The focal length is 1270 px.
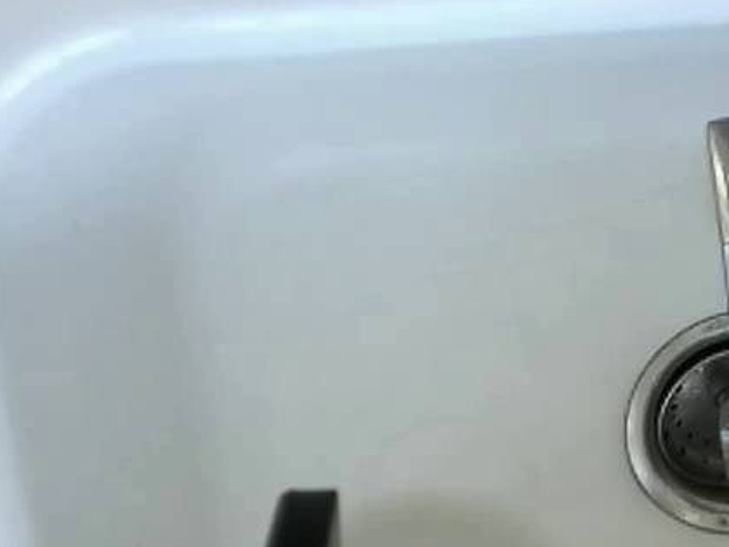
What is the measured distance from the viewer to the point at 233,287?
0.567 meters

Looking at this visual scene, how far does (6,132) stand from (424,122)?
0.675 feet

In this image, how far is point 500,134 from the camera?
0.548 meters

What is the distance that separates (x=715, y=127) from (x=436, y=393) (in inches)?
6.64

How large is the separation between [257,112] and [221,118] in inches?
0.61

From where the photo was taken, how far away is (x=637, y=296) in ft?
1.852

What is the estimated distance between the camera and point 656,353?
570 millimetres

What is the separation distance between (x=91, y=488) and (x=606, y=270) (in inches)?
9.40

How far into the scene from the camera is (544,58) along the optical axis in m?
0.541

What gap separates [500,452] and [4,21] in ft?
1.005

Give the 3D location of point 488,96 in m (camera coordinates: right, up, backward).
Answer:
(0.053, 0.074, -0.545)

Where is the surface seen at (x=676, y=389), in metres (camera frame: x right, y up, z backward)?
(0.143, -0.053, -0.574)

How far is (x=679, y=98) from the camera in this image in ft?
1.777

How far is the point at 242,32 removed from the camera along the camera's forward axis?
37.4 centimetres

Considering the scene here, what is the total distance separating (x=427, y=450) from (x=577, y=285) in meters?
0.103

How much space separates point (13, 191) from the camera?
413 mm

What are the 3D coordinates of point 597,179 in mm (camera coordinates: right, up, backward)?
(101, 40, -552)

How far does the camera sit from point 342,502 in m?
0.592
